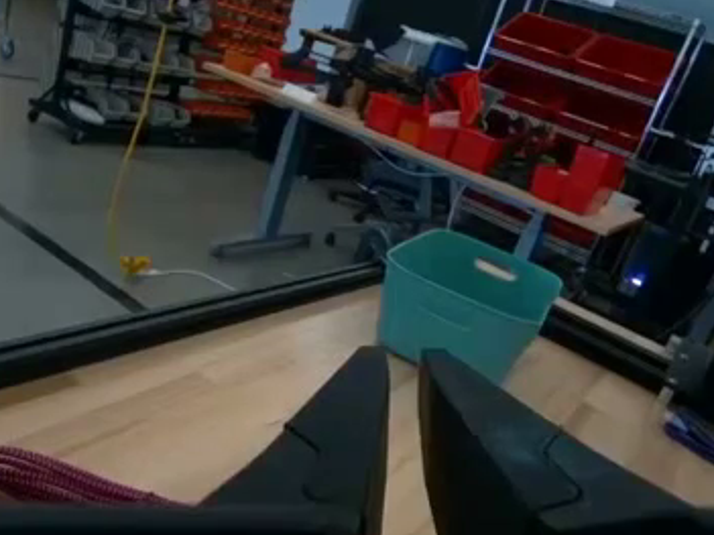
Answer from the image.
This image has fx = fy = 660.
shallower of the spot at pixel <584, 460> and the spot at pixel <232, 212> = spot at pixel <584, 460>
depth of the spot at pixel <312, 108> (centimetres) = 264
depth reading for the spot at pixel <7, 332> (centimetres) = 193
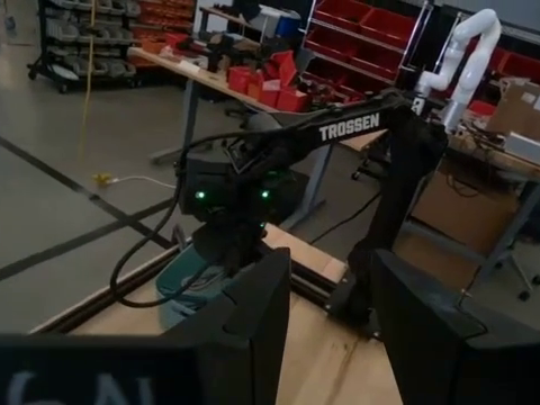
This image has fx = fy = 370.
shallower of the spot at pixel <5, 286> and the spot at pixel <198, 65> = spot at pixel <5, 286>
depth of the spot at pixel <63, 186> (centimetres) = 242
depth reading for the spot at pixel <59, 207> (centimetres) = 222
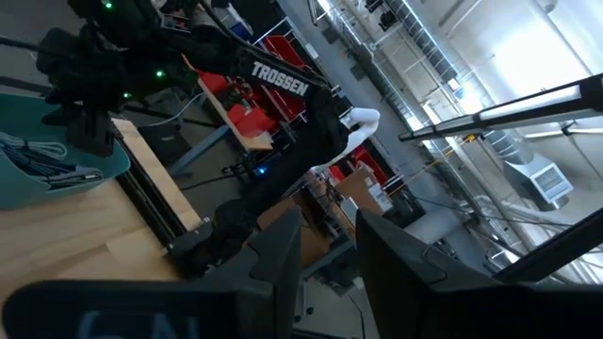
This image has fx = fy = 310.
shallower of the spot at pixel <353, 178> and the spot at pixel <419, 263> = spot at pixel <419, 263>
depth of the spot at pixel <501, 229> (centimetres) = 486
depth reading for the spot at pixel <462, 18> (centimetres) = 326
